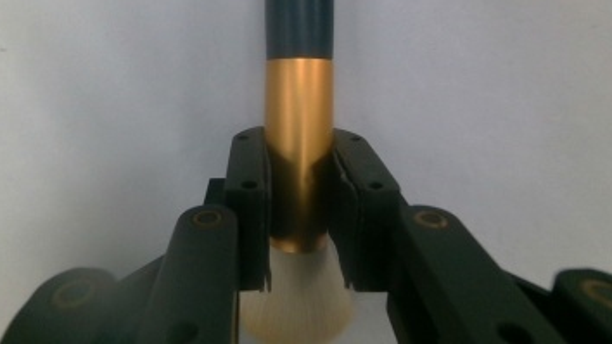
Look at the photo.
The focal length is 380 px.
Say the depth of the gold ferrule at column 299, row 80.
Around 0.07 m
